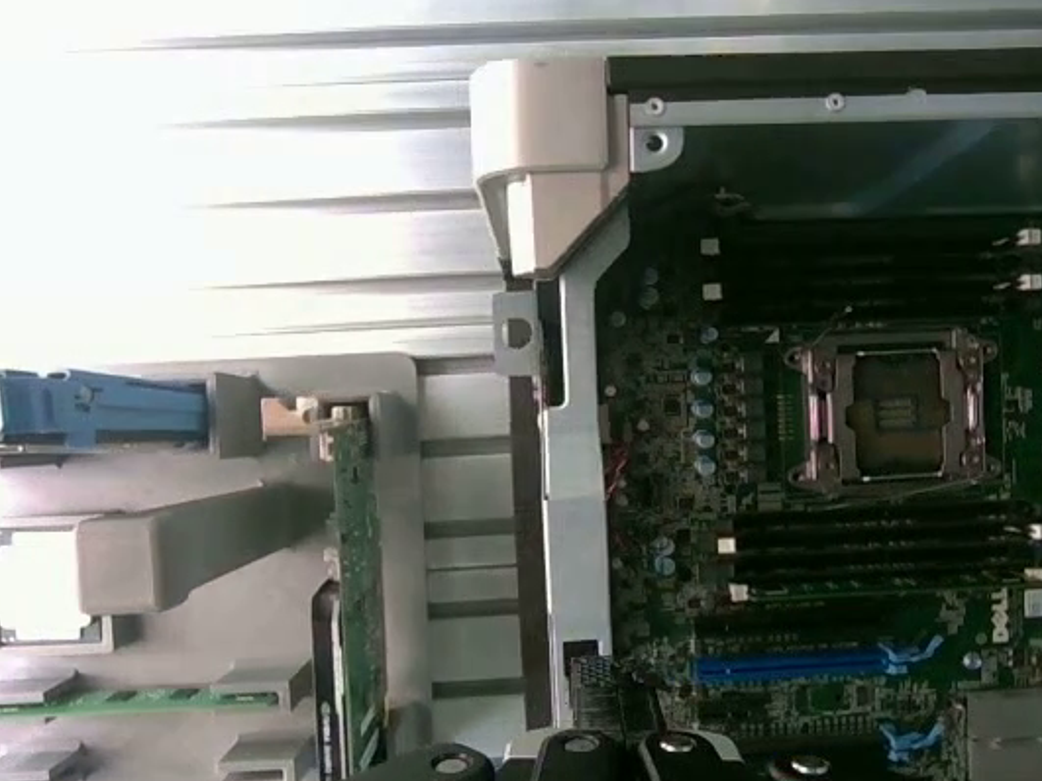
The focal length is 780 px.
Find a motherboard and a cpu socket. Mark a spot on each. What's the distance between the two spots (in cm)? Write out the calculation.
Motherboard: at (891, 456), depth ≈ 36.2 cm
Cpu socket: at (891, 399), depth ≈ 36.1 cm
Gap in the image plane ≈ 2.7 cm
Depth gap = 36.2 − 36.1 = 0.1 cm
Straight-line distance = √(gap in the image plane² + depth gap²) = √(2.7² + 0.1²) = 2.7 cm
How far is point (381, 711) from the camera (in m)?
0.35
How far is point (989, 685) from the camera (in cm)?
37.0
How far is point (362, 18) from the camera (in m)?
0.37
